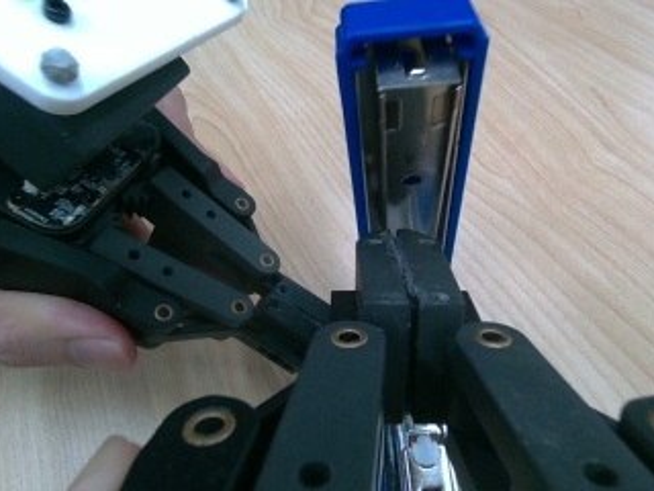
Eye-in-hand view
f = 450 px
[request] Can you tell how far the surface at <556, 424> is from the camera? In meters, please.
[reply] 0.051 m
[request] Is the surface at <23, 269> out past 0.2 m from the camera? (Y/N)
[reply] N
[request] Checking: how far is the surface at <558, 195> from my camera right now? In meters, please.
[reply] 0.216 m
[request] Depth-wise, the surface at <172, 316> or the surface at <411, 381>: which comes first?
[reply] the surface at <411, 381>
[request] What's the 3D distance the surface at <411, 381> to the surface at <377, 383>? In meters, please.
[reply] 0.022 m
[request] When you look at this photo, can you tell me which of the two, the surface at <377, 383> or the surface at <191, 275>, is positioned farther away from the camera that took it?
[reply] the surface at <191, 275>
